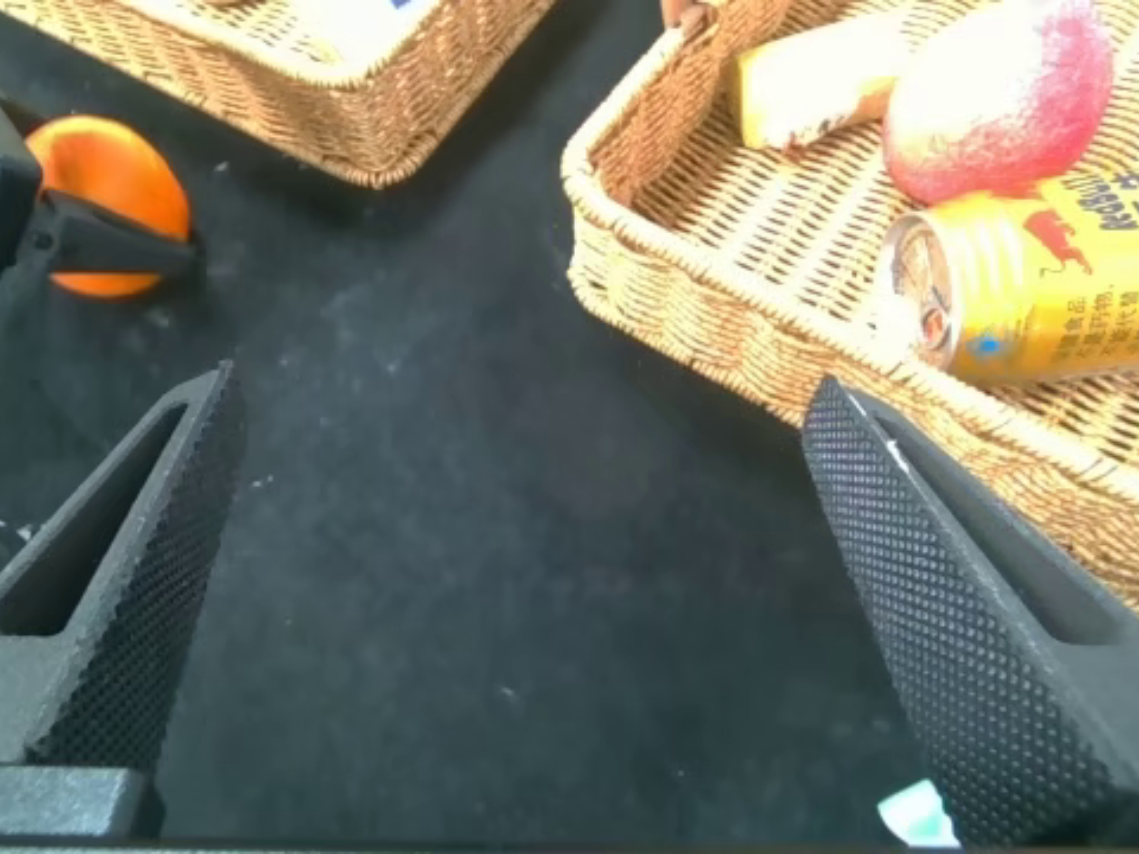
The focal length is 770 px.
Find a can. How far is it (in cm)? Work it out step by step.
Location: (1050, 281)
Edge pixels: (1047, 181), (1065, 375)
Apparent size = sqrt((1065 - 1047)**2 + (375 - 181)**2) = 195 px
Real size ~ 6.1 cm
Depth = focal length * real size / apparent size = 770 * 6.1 / 195 = 24.1 cm
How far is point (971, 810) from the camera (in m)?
0.083
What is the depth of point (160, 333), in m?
0.357
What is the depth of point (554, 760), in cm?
26.0
